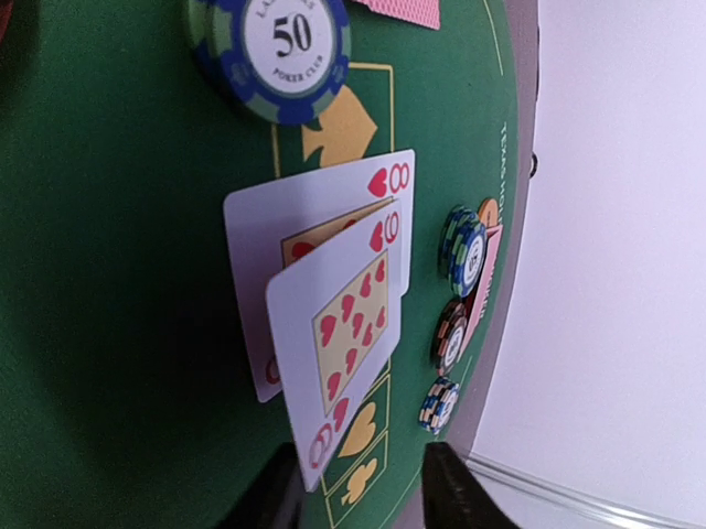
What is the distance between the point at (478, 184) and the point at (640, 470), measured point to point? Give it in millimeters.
Going straight from the point at (478, 184) to the point at (640, 470) covers 605 millimeters.
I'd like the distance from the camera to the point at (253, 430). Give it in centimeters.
Looking through the camera, the point at (253, 430) is about 10.4 centimeters away.
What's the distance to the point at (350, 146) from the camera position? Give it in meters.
In this image, the depth of the point at (350, 146) is roughly 0.109 meters.
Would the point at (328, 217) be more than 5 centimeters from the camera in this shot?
Yes
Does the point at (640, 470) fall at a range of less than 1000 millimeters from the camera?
Yes
